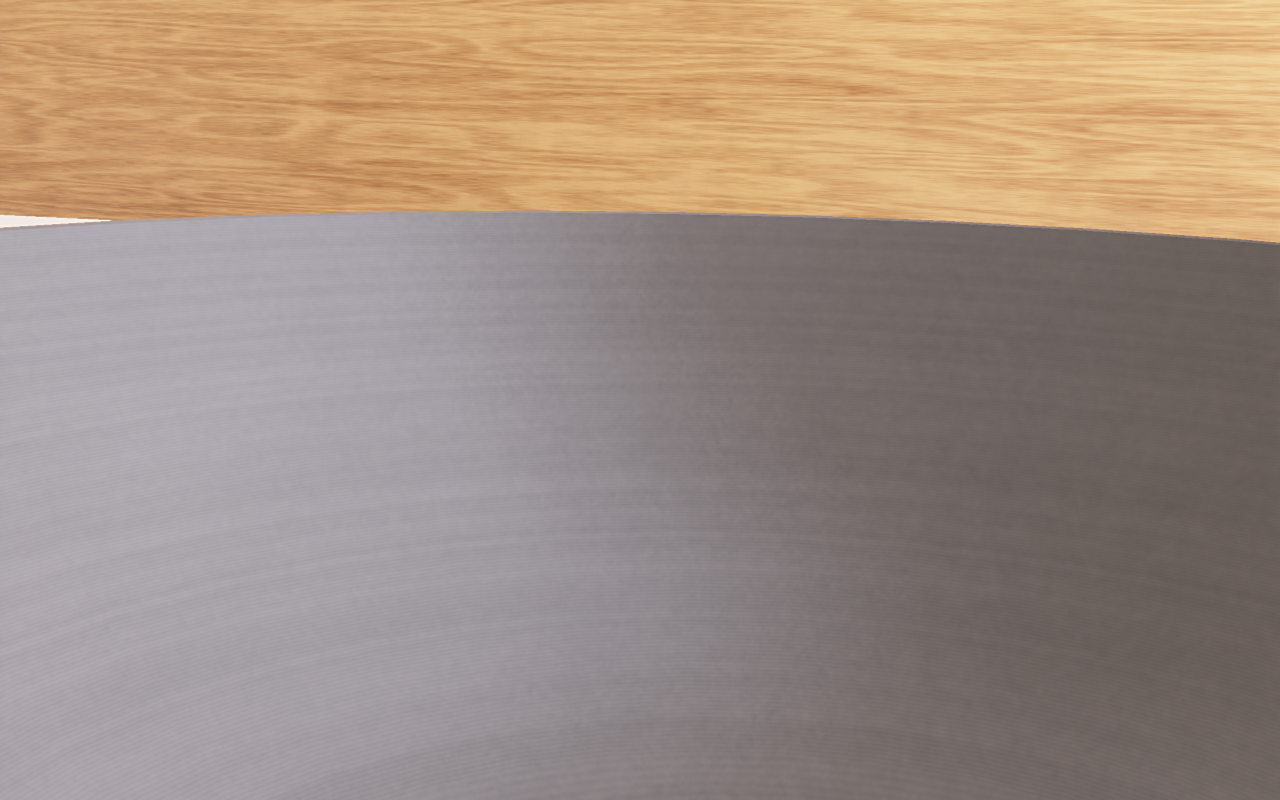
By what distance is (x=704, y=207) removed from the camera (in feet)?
8.610

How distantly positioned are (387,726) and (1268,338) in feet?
0.332

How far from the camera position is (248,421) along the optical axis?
0.170 metres

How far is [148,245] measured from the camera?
0.551 ft

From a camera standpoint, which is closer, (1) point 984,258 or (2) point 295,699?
(2) point 295,699

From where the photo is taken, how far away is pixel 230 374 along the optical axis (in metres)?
0.170

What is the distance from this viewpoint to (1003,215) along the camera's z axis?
7.998ft

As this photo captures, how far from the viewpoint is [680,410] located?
0.187 metres

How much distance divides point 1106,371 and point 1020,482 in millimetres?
16

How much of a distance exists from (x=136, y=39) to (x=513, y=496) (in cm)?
305.7

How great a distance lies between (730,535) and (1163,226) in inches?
91.10

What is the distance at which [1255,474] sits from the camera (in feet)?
0.550

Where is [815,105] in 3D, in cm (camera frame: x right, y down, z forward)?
(27.6, -46.4, 252.1)

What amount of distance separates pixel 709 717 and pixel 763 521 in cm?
2.5

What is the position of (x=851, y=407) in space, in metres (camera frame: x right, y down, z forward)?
(0.025, 0.001, 0.187)

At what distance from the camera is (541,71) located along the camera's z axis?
2.695m

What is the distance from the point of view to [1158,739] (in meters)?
0.156

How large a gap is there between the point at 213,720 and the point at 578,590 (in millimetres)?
43

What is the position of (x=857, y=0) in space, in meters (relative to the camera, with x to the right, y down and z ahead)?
(0.335, -0.616, 2.466)

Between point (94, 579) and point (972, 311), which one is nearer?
point (94, 579)

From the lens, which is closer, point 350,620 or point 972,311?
point 350,620
